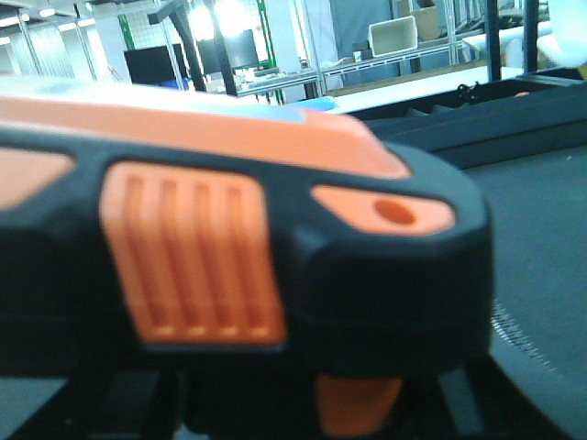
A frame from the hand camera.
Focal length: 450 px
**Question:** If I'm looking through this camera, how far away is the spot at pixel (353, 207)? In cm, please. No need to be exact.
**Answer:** 6

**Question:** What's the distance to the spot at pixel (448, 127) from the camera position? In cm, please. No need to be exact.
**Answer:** 71

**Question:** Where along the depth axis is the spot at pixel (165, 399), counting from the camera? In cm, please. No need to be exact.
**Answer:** 9

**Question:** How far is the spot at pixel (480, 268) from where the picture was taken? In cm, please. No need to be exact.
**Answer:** 6

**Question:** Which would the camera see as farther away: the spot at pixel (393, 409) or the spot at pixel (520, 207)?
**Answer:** spot at pixel (520, 207)

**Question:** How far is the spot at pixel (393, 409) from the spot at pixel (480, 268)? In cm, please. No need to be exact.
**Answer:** 5

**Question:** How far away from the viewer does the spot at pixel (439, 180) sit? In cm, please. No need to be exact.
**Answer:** 7

